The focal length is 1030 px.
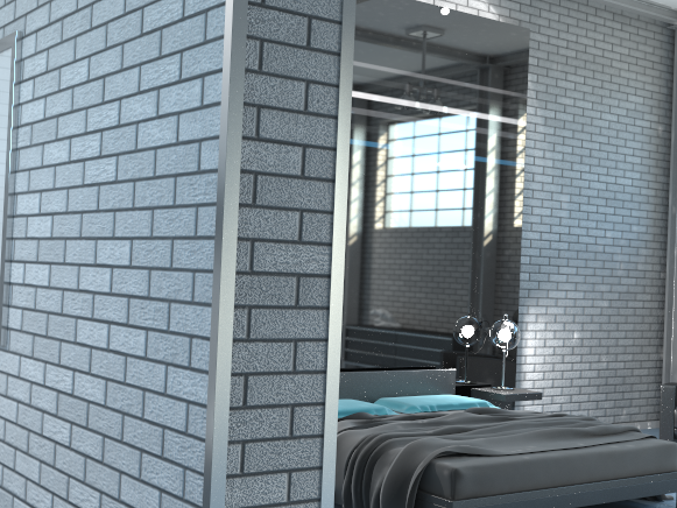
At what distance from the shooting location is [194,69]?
92.5 inches

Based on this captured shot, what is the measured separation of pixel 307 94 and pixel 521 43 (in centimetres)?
661

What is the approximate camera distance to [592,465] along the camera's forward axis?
577 centimetres

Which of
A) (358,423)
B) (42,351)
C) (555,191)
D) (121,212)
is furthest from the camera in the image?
(555,191)

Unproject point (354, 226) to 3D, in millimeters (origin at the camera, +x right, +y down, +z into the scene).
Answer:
(123, -202, 7648)

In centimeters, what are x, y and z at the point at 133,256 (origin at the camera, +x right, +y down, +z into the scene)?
(-50, 1, 259)

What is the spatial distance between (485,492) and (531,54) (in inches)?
185

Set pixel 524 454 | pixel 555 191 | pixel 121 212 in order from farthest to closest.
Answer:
pixel 555 191, pixel 524 454, pixel 121 212

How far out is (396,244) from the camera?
7.87 metres

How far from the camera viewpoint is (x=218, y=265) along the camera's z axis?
2.20 metres

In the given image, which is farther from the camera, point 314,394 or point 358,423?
point 358,423

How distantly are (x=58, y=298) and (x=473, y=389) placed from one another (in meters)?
5.53

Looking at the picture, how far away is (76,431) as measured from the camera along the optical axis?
285 cm

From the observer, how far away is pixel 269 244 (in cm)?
226

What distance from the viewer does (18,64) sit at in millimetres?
3411

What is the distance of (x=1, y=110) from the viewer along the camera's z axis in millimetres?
3514

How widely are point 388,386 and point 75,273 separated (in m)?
4.95

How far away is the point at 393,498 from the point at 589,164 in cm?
478

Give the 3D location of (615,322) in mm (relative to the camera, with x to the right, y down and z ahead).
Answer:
(2584, 636, 9469)

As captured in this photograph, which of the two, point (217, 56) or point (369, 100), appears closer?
point (217, 56)

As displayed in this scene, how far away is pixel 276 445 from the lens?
7.45 feet

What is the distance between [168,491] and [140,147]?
832 mm
